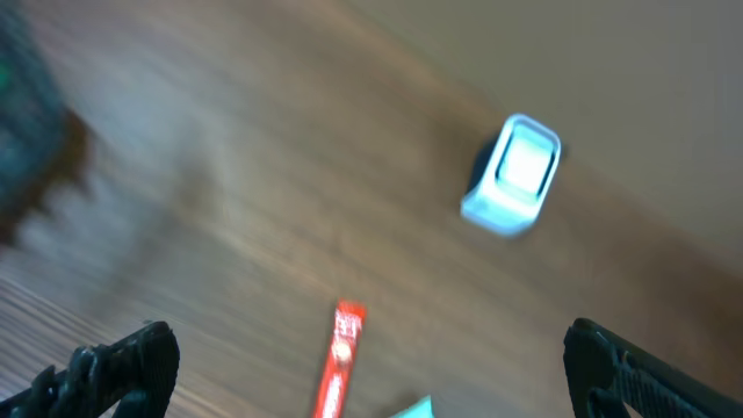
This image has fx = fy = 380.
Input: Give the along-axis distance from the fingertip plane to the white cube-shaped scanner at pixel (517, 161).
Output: About 388 millimetres.
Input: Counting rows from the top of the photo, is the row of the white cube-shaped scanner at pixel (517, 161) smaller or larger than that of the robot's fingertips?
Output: The row number is smaller for the white cube-shaped scanner at pixel (517, 161).
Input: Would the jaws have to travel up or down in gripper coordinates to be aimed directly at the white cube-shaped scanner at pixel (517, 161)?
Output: Go down.
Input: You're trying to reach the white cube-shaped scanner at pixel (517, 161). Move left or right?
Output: Right, I think.
